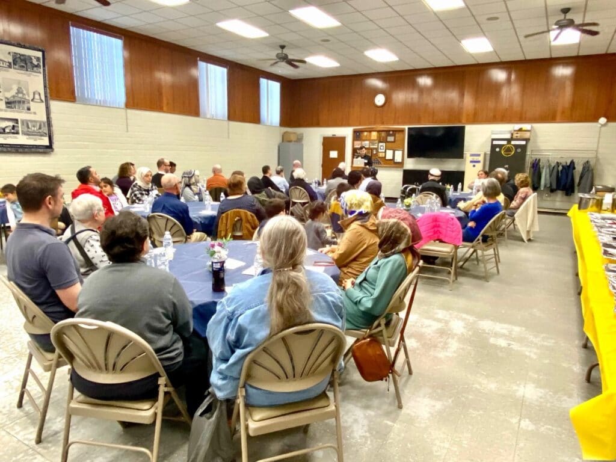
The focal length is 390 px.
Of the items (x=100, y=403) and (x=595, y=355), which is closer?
(x=100, y=403)

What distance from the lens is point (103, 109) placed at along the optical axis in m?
7.92

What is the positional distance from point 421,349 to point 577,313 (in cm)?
189

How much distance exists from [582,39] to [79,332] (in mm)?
10182

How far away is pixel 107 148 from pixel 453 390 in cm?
793

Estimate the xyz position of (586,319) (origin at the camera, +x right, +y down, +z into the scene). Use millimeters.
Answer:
(1785, 568, 2520)

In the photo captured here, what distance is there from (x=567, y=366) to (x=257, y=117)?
1079cm

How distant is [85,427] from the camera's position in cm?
213

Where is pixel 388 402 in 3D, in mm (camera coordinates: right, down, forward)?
(497, 1058, 2434)

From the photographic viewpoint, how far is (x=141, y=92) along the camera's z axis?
8.65 m

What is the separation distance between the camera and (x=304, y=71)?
11969mm

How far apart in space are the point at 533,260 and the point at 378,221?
4.28 meters

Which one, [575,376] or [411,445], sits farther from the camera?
[575,376]

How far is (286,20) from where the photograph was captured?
7.31 m

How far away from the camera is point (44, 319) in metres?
1.86

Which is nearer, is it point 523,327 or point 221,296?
point 221,296

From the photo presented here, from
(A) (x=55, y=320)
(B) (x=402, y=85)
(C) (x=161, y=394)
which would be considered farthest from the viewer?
(B) (x=402, y=85)

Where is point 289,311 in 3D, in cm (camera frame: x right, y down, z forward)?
(-7, 30, 148)

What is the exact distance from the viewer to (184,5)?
670cm

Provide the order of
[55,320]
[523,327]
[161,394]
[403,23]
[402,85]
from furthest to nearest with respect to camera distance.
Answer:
[402,85]
[403,23]
[523,327]
[55,320]
[161,394]

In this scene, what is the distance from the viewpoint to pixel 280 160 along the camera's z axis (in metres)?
13.3

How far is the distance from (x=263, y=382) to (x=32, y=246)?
1.32 meters

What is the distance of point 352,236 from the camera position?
9.63 feet
